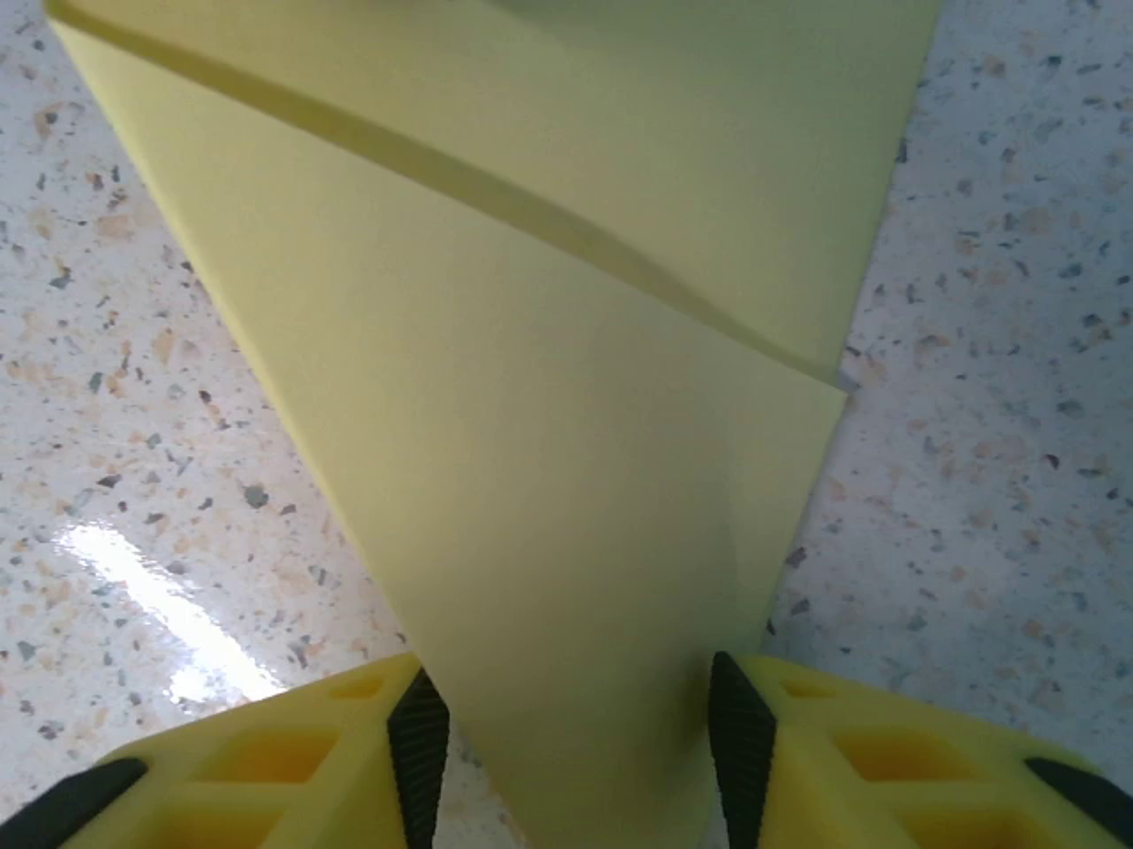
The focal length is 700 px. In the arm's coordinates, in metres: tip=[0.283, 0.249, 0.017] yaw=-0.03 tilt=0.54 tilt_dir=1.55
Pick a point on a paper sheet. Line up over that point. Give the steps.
Paper sheet: pixel (563, 473)
Spot straight below the gripper: (579, 679)
Gap right in the picture ≈ -0.002 m
Gap up in the picture ≈ 0.029 m
Picture right, in the arm's axes = (cos(yaw), sin(yaw)) = (cos(-0.03), sin(-0.03)) = (1.000, -0.030)
Picture up, in the arm's axes = (-sin(yaw), cos(yaw)) = (0.030, 1.000)
Move = gap right × picture right + gap up × picture up = -0.002 × (1.000, -0.030) + 0.029 × (0.030, 1.000) = (-0.001, 0.029) m
Target = tip + move = (0.283, 0.249) + (-0.001, 0.029) = (0.282, 0.278) m
Distance to move = √((-0.001)² + 0.029²) = 0.029 m
Lined up before moving (within 0.02 m)? 0.029 ≥ 0.02, so no
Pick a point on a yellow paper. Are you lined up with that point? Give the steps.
Yellow paper: pixel (701, 149)
Spot straight below the gripper: (579, 679)
Gap right in the picture ≈ 0.019 m
Gap up in the picture ≈ 0.076 m
Picture right, in the arm's axes = (cos(yaw), sin(yaw)) = (cos(-0.03), sin(-0.03)) = (1.000, -0.030)
Picture up, in the arm's axes = (-sin(yaw), cos(yaw)) = (0.030, 1.000)
Move = gap right × picture right + gap up × picture up = 0.019 × (1.000, -0.030) + 0.076 × (0.030, 1.000) = (0.021, 0.075) m
Target = tip + move = (0.283, 0.249) + (0.021, 0.075) = (0.304, 0.324) m
Distance to move = √(0.021² + 0.075²) = 0.078 m
Lined up (within 0.02 m)? 0.078 ≥ 0.02, so no
